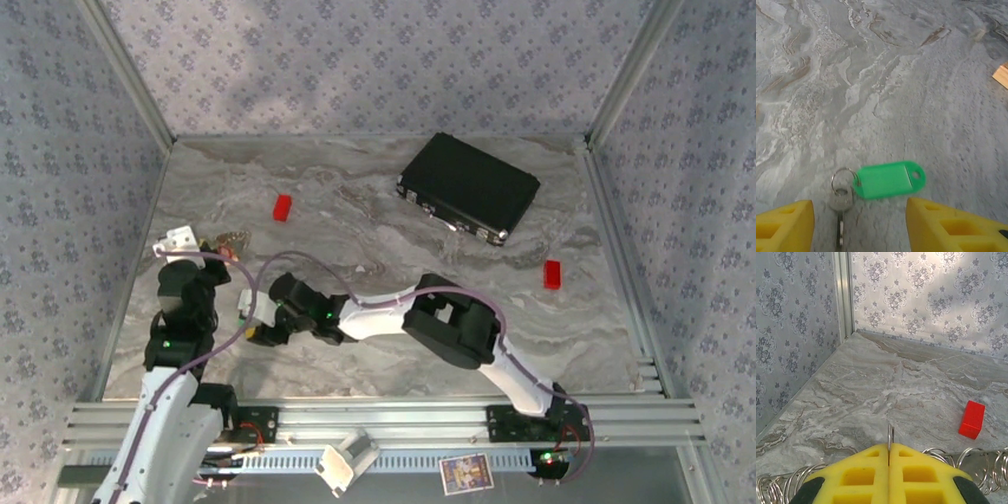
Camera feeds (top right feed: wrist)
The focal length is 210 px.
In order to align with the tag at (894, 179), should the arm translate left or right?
right
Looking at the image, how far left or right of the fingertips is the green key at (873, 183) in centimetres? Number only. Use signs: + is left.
-0.9
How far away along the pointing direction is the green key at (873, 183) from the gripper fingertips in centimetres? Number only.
3.7
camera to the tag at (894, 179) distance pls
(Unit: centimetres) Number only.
13.6
